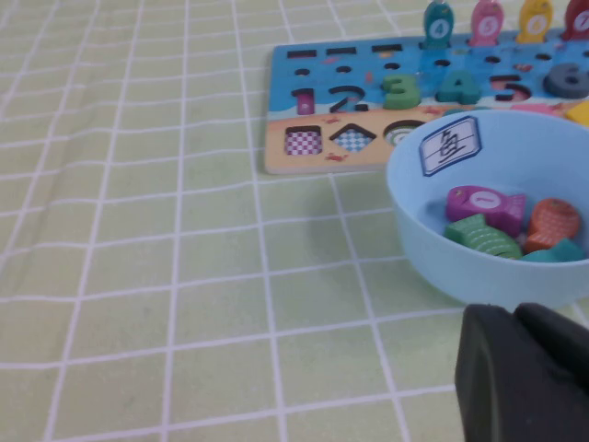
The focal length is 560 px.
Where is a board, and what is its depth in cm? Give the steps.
Position in the image: (329, 124)
Edge pixels: (268, 111), (550, 92)
Span in pixels = √((550 − 268)² + (111 − 92)²) = 283 px
Real span ≈ 19.0 cm
Depth = focal length × real span ÷ span in pixels = 560 × 19.0 ÷ 283 = 37.6 cm
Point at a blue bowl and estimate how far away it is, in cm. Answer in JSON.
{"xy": [512, 152], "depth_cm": 30.3}
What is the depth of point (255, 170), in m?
0.352
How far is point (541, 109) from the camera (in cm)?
36.4
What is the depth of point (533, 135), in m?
0.296
